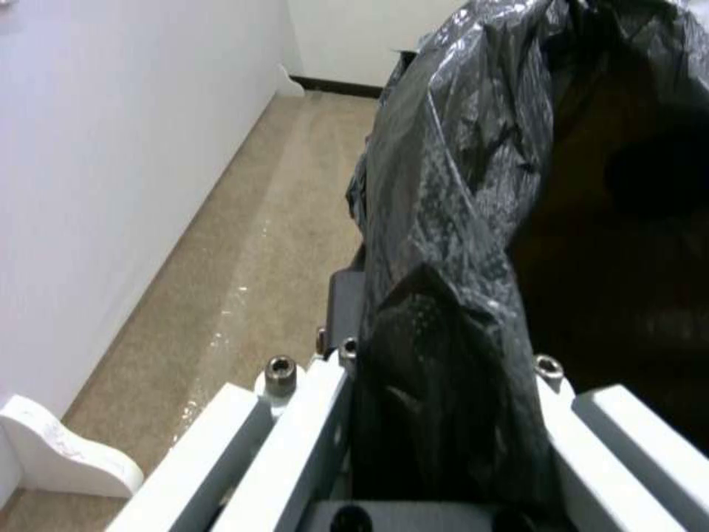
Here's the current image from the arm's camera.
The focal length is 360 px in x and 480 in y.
how much deeper in the frame is the surface at (266, 115) than the surface at (80, 275)
Measure in centimeters. Number only. 100.2
Any idea how far the surface at (172, 68) is from the surface at (648, 80) in centimeters? Number only. 84.7
Can you tell how far the surface at (648, 80) is from the camera in centimeters? Number only. 14.6
What is the depth value of the surface at (108, 173) in centimeters? Number only. 58.6
Any idea how far the surface at (266, 115) is from the surface at (80, 275) in centimeters? Number only. 111.5
Where along the depth axis is the surface at (172, 68), counting from the camera in centimeters? Number only. 76.9
Report the point-to-point distance between the surface at (193, 388) and the surface at (337, 215). Measure in centimeters. Number only. 54.8
